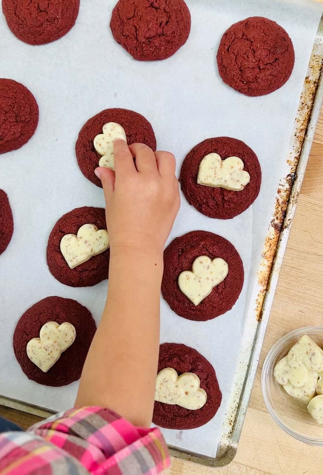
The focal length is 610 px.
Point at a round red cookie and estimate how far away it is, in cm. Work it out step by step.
Location: (185, 261)
Edge pixels: (195, 231), (207, 319)
Span in pixels = sqrt((207 - 195)**2 + (319 - 231)**2) = 89 px
Actual span ~ 7.5 cm
Depth = focal length * actual span / span in pixels = 610 * 7.5 / 89 = 51.4 cm
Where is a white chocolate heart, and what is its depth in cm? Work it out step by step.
Location: (223, 173)
Edge pixels: (198, 168), (250, 178)
Span in pixels = sqrt((250 - 198)**2 + (178 - 168)**2) = 53 px
Actual span ~ 4.3 cm
Depth = focal length * actual span / span in pixels = 610 * 4.3 / 53 = 49.5 cm
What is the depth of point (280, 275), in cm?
53.2
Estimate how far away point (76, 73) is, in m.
0.539
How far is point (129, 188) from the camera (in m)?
0.442
